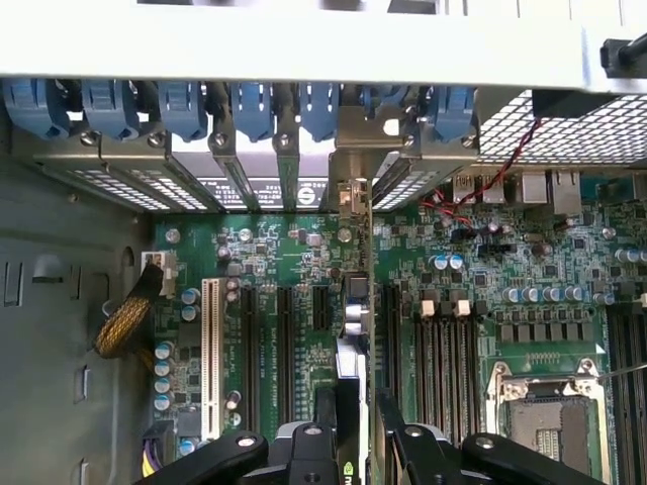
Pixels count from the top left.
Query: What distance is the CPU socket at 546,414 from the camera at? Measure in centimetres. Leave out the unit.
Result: 24
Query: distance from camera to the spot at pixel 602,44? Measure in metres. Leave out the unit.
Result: 0.10
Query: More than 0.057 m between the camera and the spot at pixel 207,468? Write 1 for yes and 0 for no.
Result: 1
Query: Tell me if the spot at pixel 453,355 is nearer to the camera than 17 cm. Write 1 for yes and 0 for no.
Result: 0
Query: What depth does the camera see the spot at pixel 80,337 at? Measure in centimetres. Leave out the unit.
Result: 16
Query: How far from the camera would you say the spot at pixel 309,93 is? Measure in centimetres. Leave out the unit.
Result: 12
